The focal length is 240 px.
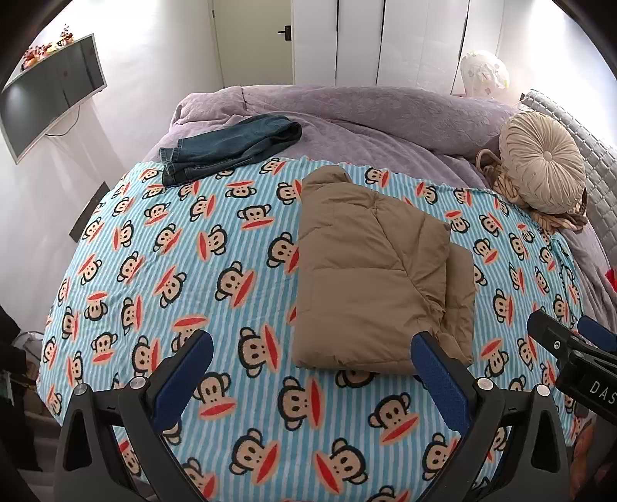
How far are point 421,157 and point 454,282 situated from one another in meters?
0.555

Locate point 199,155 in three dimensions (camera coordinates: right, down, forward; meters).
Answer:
(-0.316, -0.309, 0.579)

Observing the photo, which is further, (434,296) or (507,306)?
(507,306)

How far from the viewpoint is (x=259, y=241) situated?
46.2 cm

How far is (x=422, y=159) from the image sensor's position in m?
0.686

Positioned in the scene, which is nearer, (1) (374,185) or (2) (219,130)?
(1) (374,185)

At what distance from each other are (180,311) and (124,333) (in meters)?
0.139

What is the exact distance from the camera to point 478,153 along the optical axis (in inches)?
24.35

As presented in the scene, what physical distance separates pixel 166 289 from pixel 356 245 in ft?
1.194

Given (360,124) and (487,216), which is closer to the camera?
(487,216)

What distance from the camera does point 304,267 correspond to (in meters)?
0.341

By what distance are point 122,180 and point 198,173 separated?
0.323 meters

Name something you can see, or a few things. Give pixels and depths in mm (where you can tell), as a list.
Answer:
- TV (50, 93)
- purple duvet (366, 112): 710 mm
- blue striped monkey-print sheet (193, 270): 423 mm
- tan puffer jacket (370, 270): 309 mm
- round beige cushion (540, 174)

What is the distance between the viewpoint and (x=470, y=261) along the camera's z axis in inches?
13.78

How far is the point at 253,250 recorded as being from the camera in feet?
1.481

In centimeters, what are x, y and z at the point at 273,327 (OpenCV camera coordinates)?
(-5.7, 10.5, 37.4)

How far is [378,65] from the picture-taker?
1.500 m

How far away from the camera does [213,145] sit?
2.049 ft
